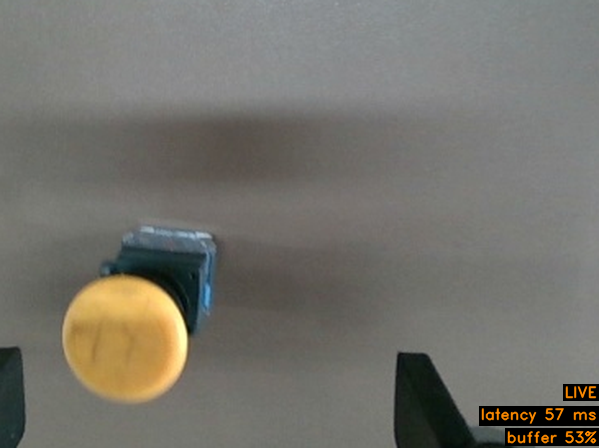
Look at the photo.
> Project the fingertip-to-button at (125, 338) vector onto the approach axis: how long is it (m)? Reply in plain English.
Close to 0.027 m.
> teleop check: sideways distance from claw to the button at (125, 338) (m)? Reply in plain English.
I'd say 0.029 m to the left.
